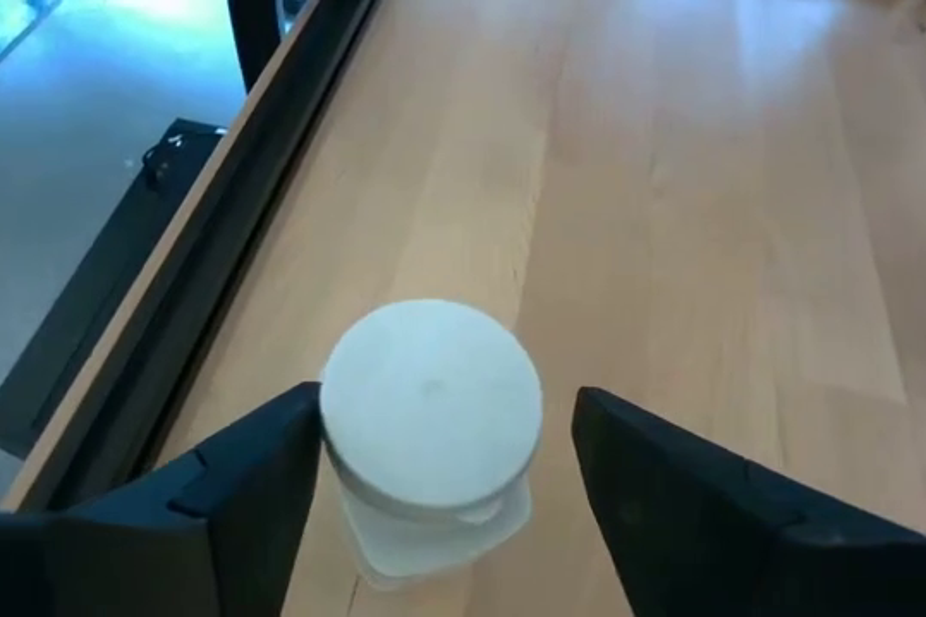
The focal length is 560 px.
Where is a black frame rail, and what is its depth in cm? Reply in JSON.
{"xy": [117, 427], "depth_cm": 15.6}
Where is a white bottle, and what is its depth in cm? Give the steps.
Location: (432, 384)
Opposite edges: (403, 302), (471, 560)
Size in pixels = √((471 - 403)² + (560 - 302)²) = 267 px
True size ≈ 4.9 cm
Depth = focal length · true size / size in pixels = 560 · 4.9 / 267 = 10.3 cm
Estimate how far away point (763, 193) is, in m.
0.242
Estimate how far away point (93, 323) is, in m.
0.573
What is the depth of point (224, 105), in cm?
148.3
